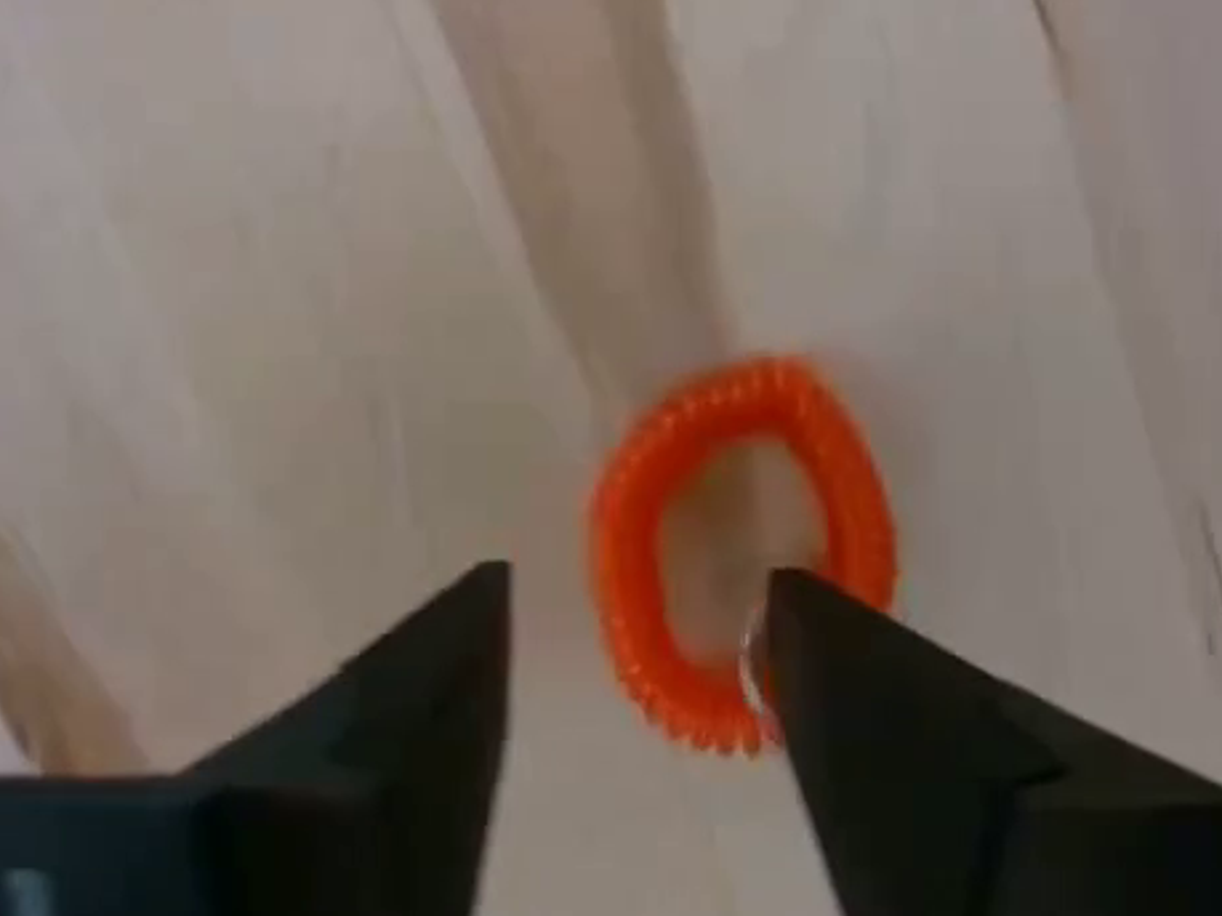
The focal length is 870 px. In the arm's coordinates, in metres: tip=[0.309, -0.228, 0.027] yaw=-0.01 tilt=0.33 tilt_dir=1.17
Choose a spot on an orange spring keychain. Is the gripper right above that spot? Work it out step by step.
Orange spring keychain: at (760, 400)
Spot straight below the gripper: (656, 609)
Gap right in the image ≈ 0.013 m
Gap up in the image ≈ 0.026 m
Image right, in the arm's axes = (cos(yaw), sin(yaw)) = (cos(-0.01), sin(-0.01)) = (1.000, -0.010)
Image up, in the arm's axes = (-sin(yaw), cos(yaw)) = (0.010, 1.000)
Move = gap right × image right + gap up × image up = 0.013 × (1.000, -0.010) + 0.026 × (0.010, 1.000) = (0.013, 0.026) m
Target = tip + move = (0.309, -0.228) + (0.013, 0.026) = (0.322, -0.202) m
Length of the move = √(0.013² + 0.026²) = 0.029 m
Lined up (within 0.02 m)? 0.029 ≥ 0.02, so no
